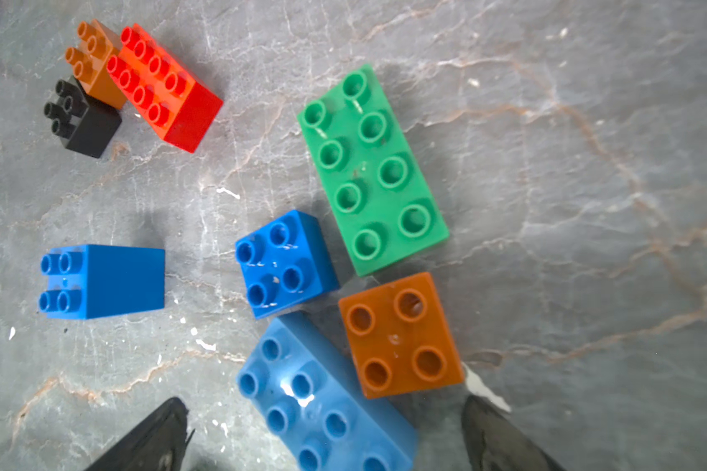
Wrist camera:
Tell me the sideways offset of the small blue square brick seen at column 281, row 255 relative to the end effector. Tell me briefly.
1.8cm to the left or so.
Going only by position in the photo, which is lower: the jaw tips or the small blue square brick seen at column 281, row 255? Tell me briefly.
In the photo, the jaw tips appear lower than the small blue square brick seen at column 281, row 255.
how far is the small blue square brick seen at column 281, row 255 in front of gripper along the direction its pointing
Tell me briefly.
3.5cm.
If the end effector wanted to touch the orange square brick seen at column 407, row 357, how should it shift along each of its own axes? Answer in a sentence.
It needs 2.5cm to the right, 2.1cm up and 0.2cm forward.
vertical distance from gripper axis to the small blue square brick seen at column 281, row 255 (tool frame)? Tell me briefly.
A correction of 3.7cm up.
